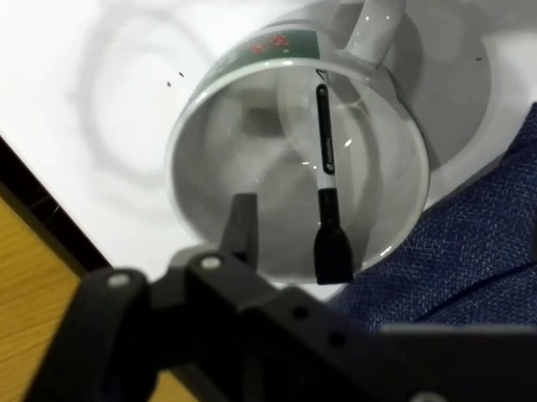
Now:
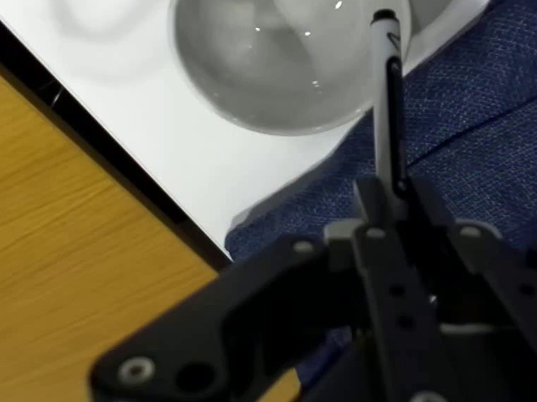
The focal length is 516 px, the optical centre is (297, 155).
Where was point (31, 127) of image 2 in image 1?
[22, 246]
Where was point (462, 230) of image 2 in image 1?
on the gripper
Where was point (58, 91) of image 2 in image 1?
[55, 210]
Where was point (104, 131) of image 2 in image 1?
[99, 253]
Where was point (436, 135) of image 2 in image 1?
[455, 281]
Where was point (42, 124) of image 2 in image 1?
[34, 243]
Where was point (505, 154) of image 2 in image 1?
[534, 309]
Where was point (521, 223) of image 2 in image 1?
out of view
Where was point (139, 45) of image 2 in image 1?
[143, 169]
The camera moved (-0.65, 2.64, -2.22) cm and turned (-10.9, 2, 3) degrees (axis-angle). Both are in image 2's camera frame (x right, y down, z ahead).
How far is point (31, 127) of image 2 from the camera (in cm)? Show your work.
Match in image 1: (22, 246)
Lens distortion: small
With the camera's turn undone = (22, 246) rotated by (10.9, -2, -3) degrees = (6, 162)
Parallax in y = 162 − 127 = 35 px
Pixels from centre = 162 − 155 = 7 px
Depth = (focal length × move down − pixels from centre × move ahead) / parallax = (516 × 2.64 − 7 × (-2.22)) / 35 = (1362.24 − (-15.54)) / 35 = 1377.78 / 35 = 39.4 cm
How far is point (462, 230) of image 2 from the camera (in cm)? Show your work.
Match in image 1: it moves with the camera, so can't triangulate
Depth ≈ 12.9 cm
